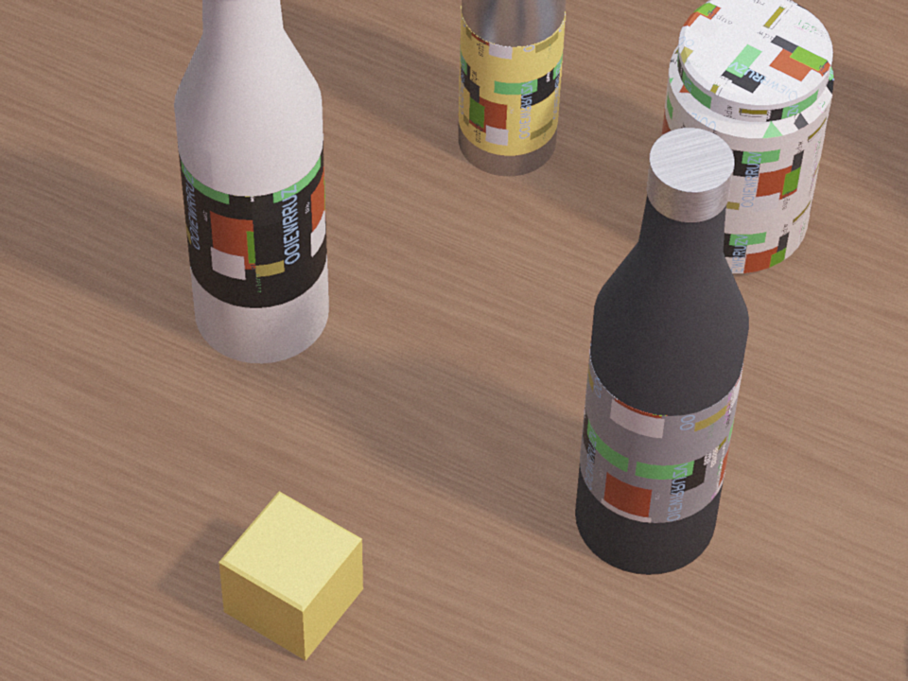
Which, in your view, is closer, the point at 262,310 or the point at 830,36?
the point at 262,310

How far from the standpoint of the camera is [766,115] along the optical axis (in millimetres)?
1147

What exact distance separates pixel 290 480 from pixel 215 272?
0.095 metres

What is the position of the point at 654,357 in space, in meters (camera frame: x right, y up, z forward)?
(0.075, -0.007, 1.024)

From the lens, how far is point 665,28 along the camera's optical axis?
1.326m

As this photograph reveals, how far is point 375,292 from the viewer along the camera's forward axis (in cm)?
122.6

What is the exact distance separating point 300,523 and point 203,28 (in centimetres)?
20.3

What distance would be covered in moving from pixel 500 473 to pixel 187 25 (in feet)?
0.987

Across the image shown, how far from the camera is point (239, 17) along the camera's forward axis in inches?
41.23

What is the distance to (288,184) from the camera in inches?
43.76

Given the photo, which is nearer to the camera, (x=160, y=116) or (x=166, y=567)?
(x=166, y=567)

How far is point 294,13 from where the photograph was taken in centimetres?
132.8

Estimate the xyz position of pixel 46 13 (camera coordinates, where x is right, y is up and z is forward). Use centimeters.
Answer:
(-19.8, 15.9, 132.6)

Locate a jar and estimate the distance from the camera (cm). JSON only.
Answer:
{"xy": [760, 113], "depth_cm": 114.6}

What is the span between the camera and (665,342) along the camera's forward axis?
1.019 meters

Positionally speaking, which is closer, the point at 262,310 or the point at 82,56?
the point at 262,310

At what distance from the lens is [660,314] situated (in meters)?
1.013
